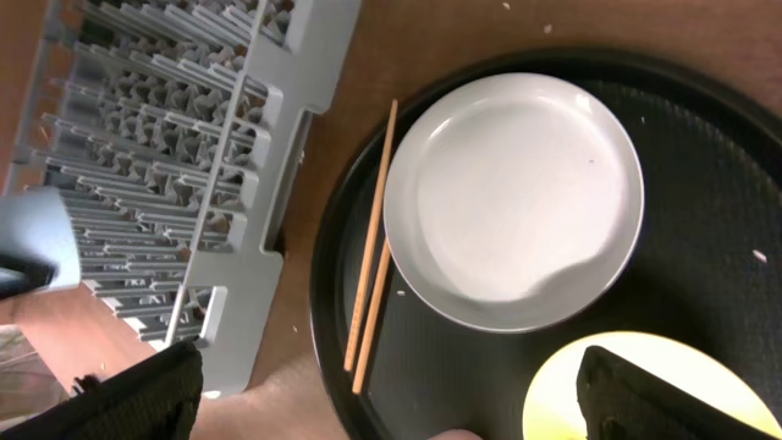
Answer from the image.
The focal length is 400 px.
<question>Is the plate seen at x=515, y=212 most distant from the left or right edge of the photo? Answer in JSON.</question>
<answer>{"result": "left"}</answer>
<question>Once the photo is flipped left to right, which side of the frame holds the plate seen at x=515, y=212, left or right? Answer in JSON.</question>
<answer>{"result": "left"}</answer>
